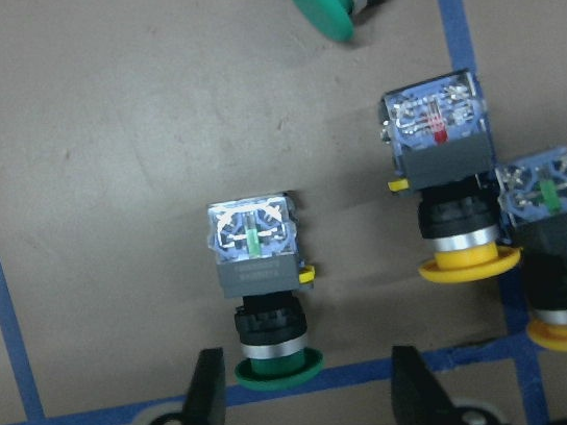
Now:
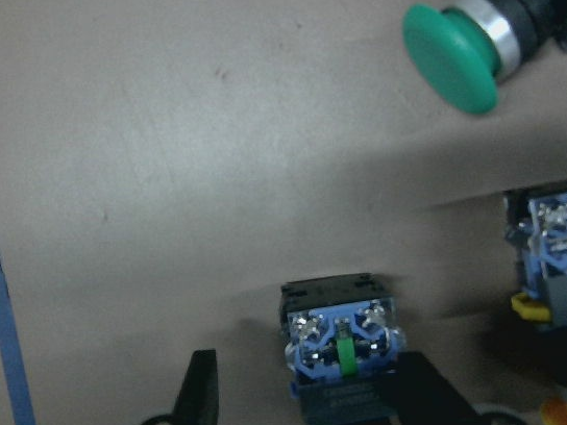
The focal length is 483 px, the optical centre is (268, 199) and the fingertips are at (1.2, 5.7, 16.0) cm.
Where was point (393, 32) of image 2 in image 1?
out of view
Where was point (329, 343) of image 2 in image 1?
[239, 232]
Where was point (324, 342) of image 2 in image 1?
[236, 231]
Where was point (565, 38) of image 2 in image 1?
out of view
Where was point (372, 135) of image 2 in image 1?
[275, 69]
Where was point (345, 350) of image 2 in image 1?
[251, 237]
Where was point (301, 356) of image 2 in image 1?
[219, 241]
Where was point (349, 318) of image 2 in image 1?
[253, 212]
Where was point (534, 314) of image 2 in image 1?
[398, 184]
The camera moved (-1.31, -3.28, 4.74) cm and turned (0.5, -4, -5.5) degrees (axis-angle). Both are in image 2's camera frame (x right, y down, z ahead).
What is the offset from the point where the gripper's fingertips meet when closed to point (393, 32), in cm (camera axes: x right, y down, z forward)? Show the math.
Match in image 1: out of view, so can't triangulate
Depth by eye ≈ 16.6 cm
Right of the camera = (x − centre x) × depth ÷ focal length = (393 − 268) × 16.6 ÷ 483 = 4.3 cm
Down from the camera = (y − centre y) × depth ÷ focal length = (32 − 199) × 16.6 ÷ 483 = -5.7 cm
Offset = (right, down, depth) − fingertips = (4.3, -5.7, 16.6) − (1.2, 5.7, 16.0) = (3.1, -11.4, 0.6) cm
If I closed now, would that point be between the fingertips? no
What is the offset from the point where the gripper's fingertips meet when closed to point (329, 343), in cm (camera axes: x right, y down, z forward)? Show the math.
Match in image 1: (239, 232)
Lens distortion: small
Without the rotation = (239, 232) rotated by (-0.5, 4, 5.5) degrees = (269, 235)
Parallax in y = 235 − 343 = -108 px
Pixels from centre = 235 − 199 = 36 px
Depth = (focal length × move down − pixels from centre × move ahead) ÷ parallax = (483 × (-3.28) − 36 × 4.74) ÷ (-108) = (-1584.24 − 170.64) ÷ (-108) = -1754.88 ÷ (-108) = 16.2 cm
Right of the camera = (x − centre x) × depth ÷ focal length = (329 − 268) × 16.2 ÷ 483 = 2.0 cm
Down from the camera = (y − centre y) × depth ÷ focal length = (343 − 199) × 16.2 ÷ 483 = 4.8 cm
Offset = (right, down, depth) − fingertips = (2.0, 4.8, 16.2) − (1.2, 5.7, 16.0) = (0.8, -0.9, 0.2) cm
If I closed now, would that point be between the fingertips? yes
